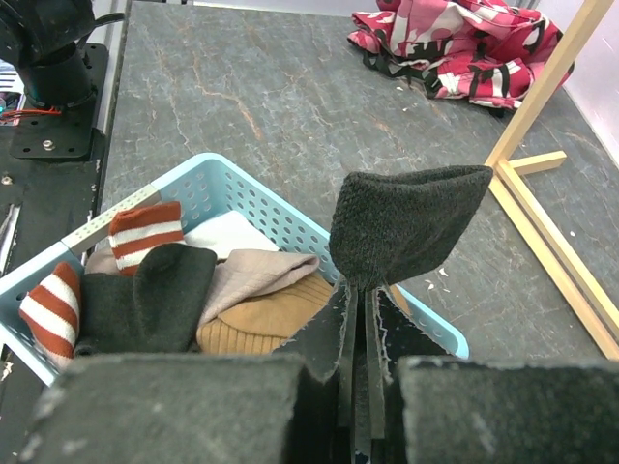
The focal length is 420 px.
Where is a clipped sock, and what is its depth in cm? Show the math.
Pixel: (145, 227)
Endpoints: (110, 245), (181, 232)
Span in the image = sqrt((181 - 110)**2 + (245 - 232)**2) = 72 px
True span ~ 6.0 cm
Depth = focal length * true span / span in the image = 420 * 6.0 / 72 = 35.0 cm
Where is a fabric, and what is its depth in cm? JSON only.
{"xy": [48, 306], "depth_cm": 28.0}
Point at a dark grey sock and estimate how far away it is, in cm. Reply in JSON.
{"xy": [404, 213], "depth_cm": 12.2}
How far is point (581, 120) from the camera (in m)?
0.697
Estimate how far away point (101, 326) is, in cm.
30.3
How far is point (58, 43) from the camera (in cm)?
39.7
